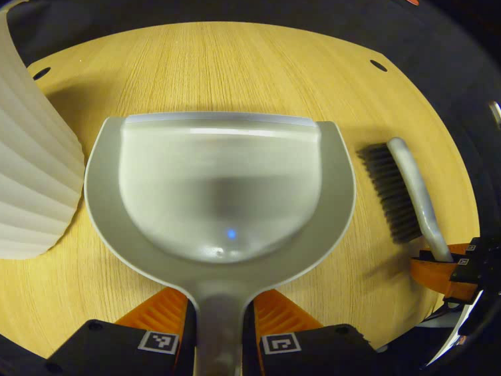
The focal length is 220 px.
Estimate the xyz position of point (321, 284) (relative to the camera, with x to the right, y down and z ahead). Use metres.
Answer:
(0.065, 0.093, 0.160)

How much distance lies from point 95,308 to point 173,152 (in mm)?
171

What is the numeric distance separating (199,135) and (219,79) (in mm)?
113

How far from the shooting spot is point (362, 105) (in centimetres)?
23.5

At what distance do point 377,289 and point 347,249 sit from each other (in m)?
0.066

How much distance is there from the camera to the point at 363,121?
0.737 feet

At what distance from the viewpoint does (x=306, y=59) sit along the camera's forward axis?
25.0 centimetres

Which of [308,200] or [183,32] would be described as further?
[183,32]

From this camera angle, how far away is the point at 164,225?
0.450 ft

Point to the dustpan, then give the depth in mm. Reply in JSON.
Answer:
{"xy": [220, 190], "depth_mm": 151}

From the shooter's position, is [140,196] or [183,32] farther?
[183,32]

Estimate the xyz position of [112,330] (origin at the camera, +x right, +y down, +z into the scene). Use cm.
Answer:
(-5.0, 6.4, 5.1)

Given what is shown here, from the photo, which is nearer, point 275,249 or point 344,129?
point 275,249

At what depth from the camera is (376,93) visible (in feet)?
0.814

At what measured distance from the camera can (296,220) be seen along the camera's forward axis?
0.153m

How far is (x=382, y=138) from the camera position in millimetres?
221

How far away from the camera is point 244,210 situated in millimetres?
150

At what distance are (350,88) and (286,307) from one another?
29.4cm
